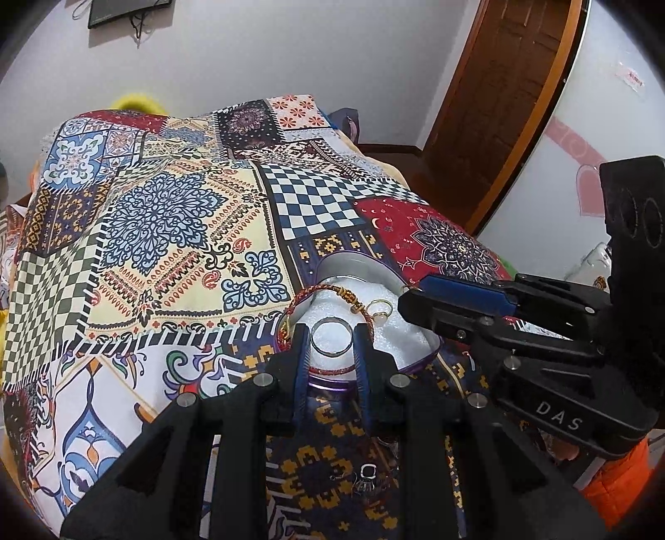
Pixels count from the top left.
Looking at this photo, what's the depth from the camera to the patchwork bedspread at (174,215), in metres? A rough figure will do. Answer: The depth is 0.19 m.
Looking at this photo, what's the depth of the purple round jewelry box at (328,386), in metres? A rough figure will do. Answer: The depth is 0.13 m.
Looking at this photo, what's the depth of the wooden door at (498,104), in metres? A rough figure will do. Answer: The depth is 1.18 m.
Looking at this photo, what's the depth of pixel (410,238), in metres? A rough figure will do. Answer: The depth is 0.25 m.
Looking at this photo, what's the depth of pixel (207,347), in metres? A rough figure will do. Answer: The depth is 0.15 m.
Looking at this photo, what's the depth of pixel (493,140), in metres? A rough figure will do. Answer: The depth is 1.33 m.
